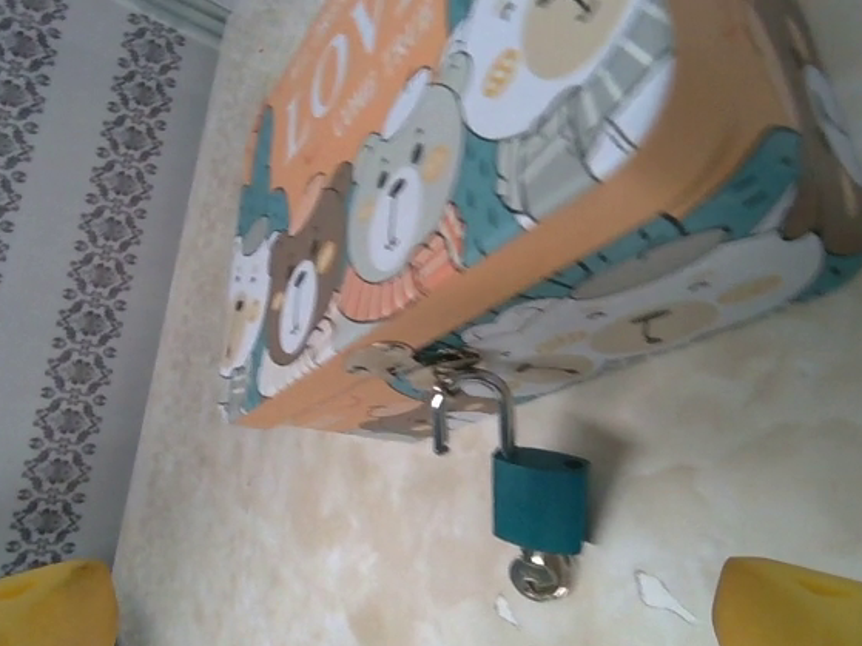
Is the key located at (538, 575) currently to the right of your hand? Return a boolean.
True
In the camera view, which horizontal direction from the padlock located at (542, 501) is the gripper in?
Left.
